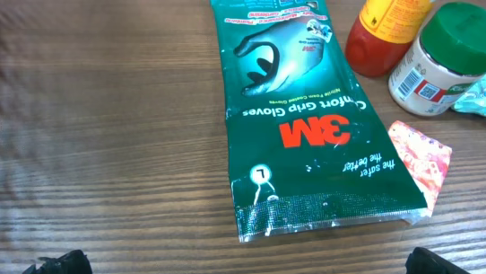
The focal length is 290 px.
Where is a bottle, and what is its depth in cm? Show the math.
Pixel: (464, 40)
Opposite edges: (420, 32), (473, 85)
Span in pixels = √((473 - 420)² + (85 - 32)²) = 75 px
Real span ≈ 6.5 cm
Distance = focal length × real span / span in pixels = 290 × 6.5 / 75 = 25.1 cm
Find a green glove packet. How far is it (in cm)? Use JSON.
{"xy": [319, 175], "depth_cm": 22.0}
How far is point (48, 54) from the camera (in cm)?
28.5
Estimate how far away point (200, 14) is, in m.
0.336
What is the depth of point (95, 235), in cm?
21.0
